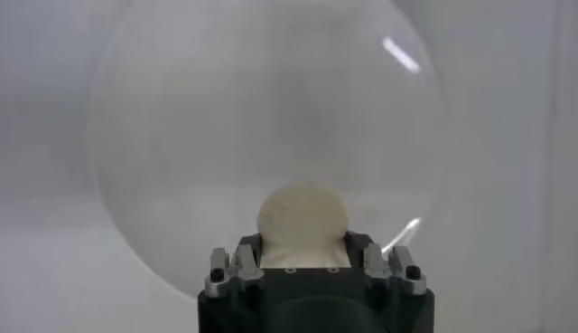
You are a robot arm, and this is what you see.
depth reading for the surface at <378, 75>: 28.2 cm
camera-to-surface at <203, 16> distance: 24.2 cm
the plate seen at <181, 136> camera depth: 25.5 cm
